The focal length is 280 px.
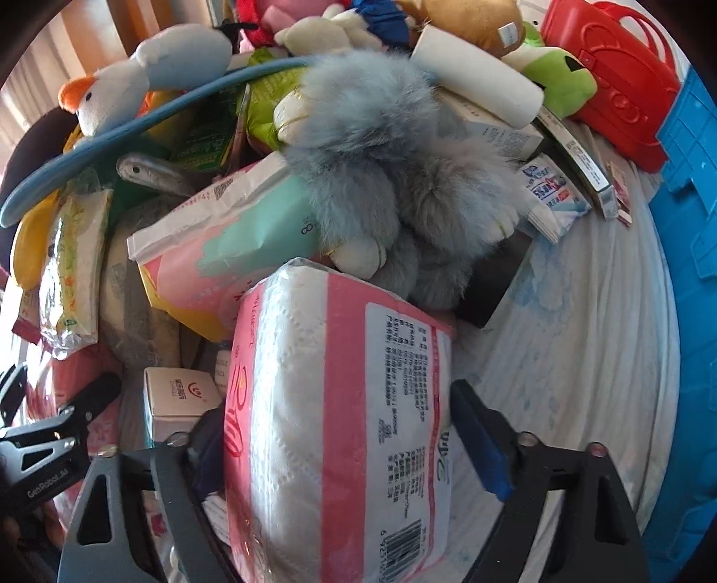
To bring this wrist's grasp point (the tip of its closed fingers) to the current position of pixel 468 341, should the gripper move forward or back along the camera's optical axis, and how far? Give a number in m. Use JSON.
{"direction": "forward", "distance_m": 0.020}

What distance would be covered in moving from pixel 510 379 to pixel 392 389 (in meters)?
0.108

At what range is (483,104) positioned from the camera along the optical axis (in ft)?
0.483

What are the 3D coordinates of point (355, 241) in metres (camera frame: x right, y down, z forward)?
(0.001, -0.022, 0.092)

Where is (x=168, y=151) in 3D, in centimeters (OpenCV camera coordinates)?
(-13.6, -11.4, 14.6)

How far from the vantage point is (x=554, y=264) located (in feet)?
0.552

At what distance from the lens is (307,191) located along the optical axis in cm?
8.6

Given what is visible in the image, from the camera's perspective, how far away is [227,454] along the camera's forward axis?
0.224 feet

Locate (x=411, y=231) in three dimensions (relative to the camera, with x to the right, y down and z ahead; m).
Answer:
(0.023, -0.030, 0.105)

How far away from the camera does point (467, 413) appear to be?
0.087 metres

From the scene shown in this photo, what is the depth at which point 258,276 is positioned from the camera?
9.4 centimetres

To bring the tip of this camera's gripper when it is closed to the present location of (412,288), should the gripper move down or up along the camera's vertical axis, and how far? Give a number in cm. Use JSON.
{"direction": "up", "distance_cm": 4.4}

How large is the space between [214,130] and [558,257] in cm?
27.5

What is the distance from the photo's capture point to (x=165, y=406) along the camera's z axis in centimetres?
8.5

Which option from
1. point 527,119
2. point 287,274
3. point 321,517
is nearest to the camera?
point 321,517

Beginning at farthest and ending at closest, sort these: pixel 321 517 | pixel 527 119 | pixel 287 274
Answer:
pixel 527 119 > pixel 287 274 > pixel 321 517

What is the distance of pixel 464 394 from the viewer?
95 millimetres

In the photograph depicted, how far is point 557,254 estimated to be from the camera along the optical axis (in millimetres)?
171

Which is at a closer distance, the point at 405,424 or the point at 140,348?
the point at 405,424

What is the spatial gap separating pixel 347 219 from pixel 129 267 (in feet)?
0.356

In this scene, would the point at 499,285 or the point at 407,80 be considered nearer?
the point at 407,80

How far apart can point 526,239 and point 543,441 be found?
0.402ft

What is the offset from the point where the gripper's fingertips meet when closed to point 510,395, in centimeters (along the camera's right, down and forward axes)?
(9.2, 1.6, 1.0)

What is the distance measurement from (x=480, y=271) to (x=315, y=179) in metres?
0.080

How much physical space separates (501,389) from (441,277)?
0.264 ft

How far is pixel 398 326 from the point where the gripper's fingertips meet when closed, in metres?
0.054
